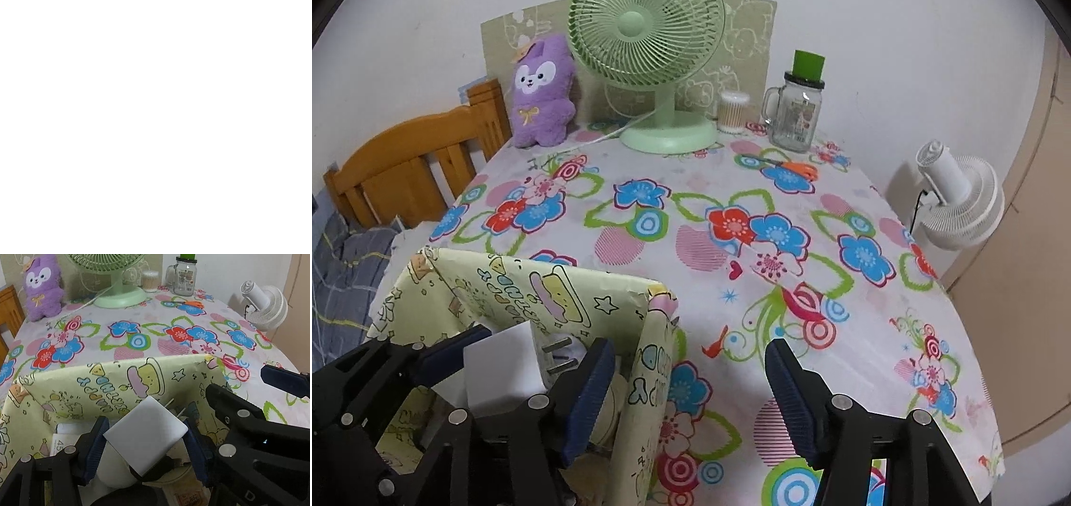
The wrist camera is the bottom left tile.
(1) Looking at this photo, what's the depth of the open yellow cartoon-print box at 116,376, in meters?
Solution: about 0.131 meters
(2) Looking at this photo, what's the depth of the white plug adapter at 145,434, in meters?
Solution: about 0.097 meters
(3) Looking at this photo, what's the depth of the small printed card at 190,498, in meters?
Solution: about 0.115 meters
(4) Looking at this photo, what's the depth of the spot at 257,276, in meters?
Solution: about 0.660 meters
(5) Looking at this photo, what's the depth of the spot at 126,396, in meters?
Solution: about 0.150 meters
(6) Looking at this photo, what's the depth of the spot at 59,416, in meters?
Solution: about 0.154 meters
